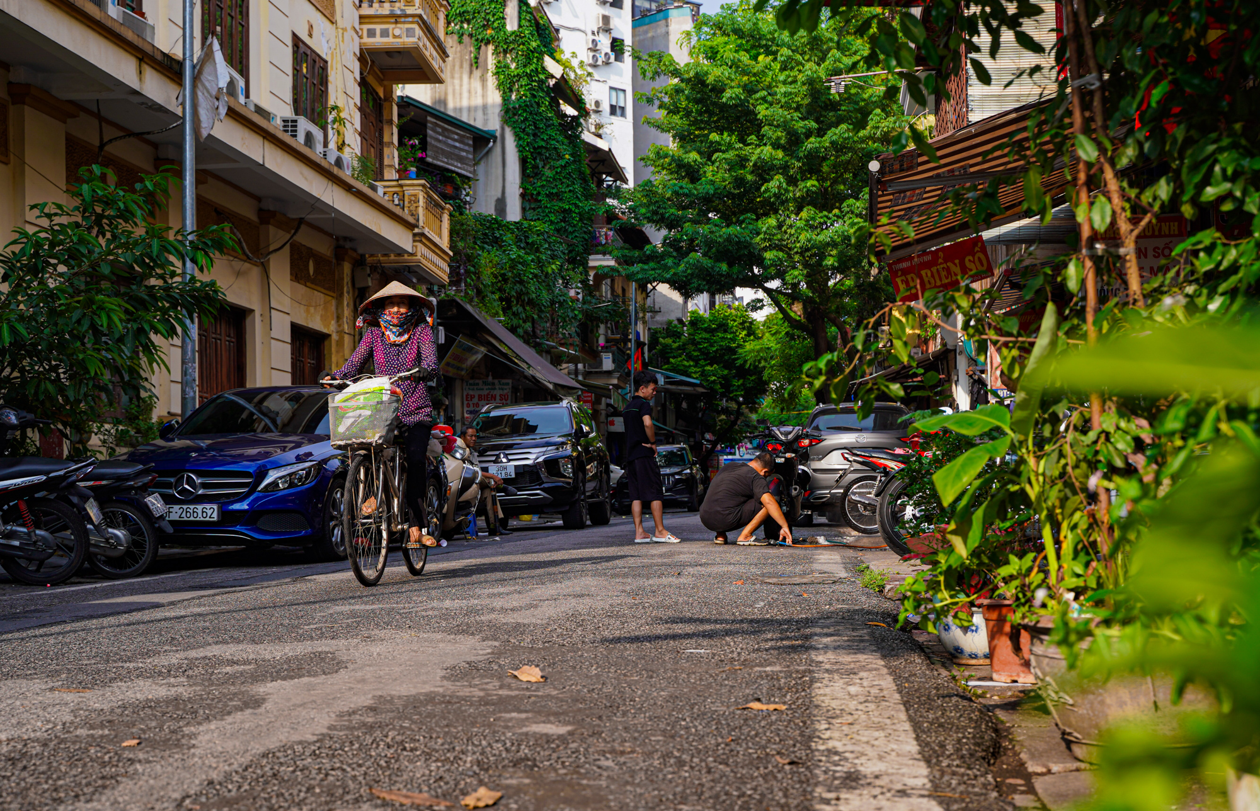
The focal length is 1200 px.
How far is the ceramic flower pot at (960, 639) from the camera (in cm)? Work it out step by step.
Edges: (976, 607), (976, 665)
Real size: about 20.8 cm
Size in the image = 665 - 607 = 58 px
Depth = focal length * real size / size in the image = 1200 * 20.8 / 58 = 430.3 cm
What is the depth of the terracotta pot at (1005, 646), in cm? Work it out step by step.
Edges: (999, 599), (1017, 682)
Real size: about 27.4 cm
Size in the image = sqrt((1017 - 999)^2 + (682 - 599)^2) = 85 px
Depth = focal length * real size / size in the image = 1200 * 27.4 / 85 = 386.8 cm
